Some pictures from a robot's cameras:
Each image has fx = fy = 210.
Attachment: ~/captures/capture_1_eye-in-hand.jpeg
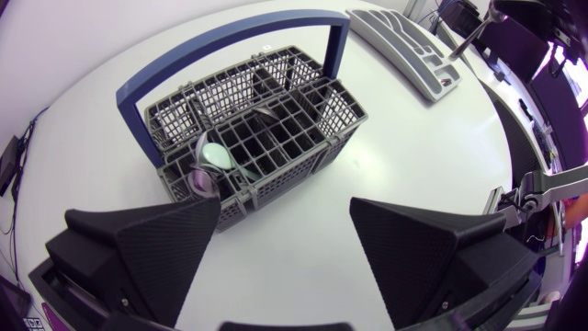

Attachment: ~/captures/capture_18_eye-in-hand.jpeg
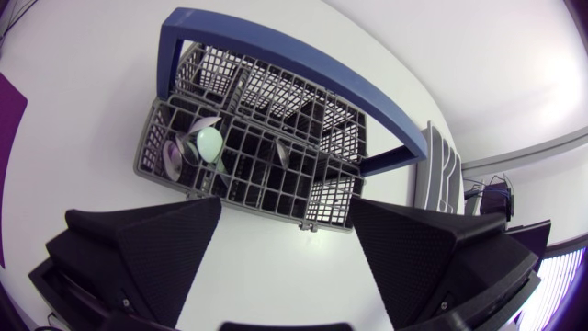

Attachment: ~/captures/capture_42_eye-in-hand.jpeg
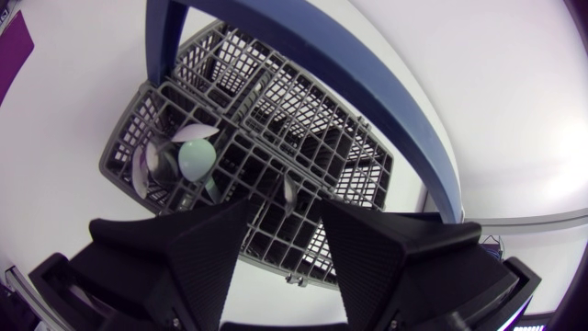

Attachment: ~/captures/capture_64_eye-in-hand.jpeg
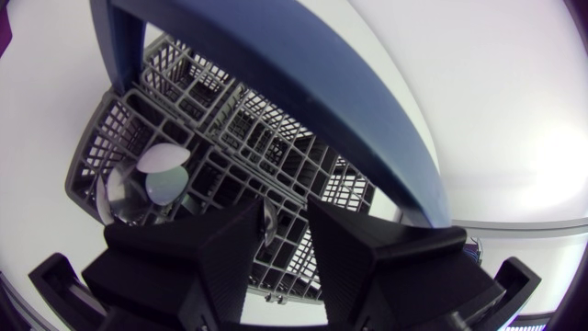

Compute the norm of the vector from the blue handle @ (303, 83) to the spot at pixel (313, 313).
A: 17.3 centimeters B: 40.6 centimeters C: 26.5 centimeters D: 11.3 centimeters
B: 40.6 centimeters
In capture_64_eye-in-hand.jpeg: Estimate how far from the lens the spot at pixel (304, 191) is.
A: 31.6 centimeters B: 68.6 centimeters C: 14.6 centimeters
C: 14.6 centimeters
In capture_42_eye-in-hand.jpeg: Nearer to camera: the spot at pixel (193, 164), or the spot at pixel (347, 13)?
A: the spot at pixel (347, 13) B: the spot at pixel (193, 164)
B: the spot at pixel (193, 164)
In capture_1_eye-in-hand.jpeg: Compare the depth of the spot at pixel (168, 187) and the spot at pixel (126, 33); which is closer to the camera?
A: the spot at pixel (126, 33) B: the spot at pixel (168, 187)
B: the spot at pixel (168, 187)
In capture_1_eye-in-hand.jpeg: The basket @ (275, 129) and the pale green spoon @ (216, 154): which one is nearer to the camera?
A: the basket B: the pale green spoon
B: the pale green spoon
